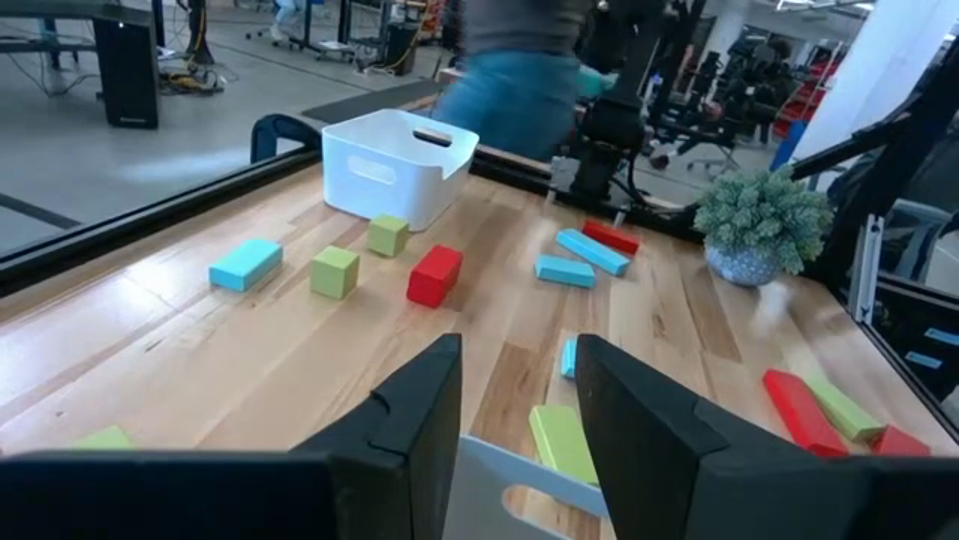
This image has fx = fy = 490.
To start with the leftmost of the two items in the image, which should the arm pick up, the yellow-green cube at pixel (334, 270) or the red block at pixel (814, 434)?
A) the yellow-green cube B) the red block
A)
If the red block at pixel (814, 434) and the small teal block at pixel (241, 269) swapped places, would the red block at pixel (814, 434) end up farther right in the picture?
A) no B) yes
A)
Zoomed in at the top of this image and scrolling down, which of the red block at pixel (814, 434) or the small teal block at pixel (241, 269) comes into view first?
A) the small teal block B) the red block
A)
